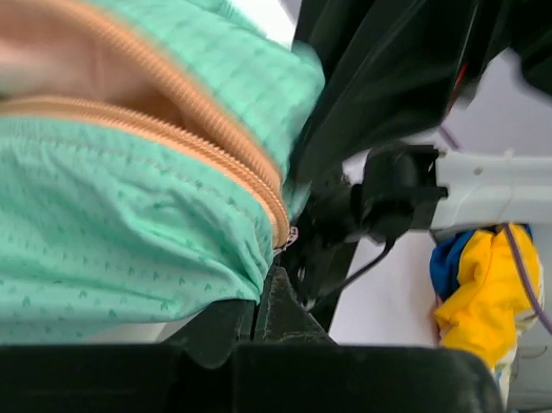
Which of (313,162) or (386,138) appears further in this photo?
(386,138)

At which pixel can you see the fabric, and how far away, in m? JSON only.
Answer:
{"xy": [109, 226], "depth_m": 0.114}

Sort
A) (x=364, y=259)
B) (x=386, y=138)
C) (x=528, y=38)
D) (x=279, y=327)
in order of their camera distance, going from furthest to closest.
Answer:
1. (x=364, y=259)
2. (x=528, y=38)
3. (x=386, y=138)
4. (x=279, y=327)

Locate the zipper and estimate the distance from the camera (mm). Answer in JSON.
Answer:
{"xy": [193, 146], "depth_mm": 114}

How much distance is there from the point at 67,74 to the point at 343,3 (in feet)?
0.308

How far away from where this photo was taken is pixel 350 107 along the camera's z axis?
5.61 inches

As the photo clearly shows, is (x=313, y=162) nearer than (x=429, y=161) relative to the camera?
Yes

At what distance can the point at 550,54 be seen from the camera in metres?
0.221

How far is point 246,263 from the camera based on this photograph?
113 mm

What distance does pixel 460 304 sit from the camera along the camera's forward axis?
646 millimetres

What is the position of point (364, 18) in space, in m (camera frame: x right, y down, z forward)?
(0.031, -0.065, 0.146)

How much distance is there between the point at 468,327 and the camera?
0.633 meters

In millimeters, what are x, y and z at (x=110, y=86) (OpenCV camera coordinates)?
(-51, -37, 130)

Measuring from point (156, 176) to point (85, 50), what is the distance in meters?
0.053

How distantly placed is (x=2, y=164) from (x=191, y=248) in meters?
0.067

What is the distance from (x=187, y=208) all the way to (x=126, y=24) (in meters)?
0.059

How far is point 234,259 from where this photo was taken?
0.374ft

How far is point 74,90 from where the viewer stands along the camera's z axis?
13.4 cm

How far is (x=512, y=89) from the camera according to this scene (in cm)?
61.9
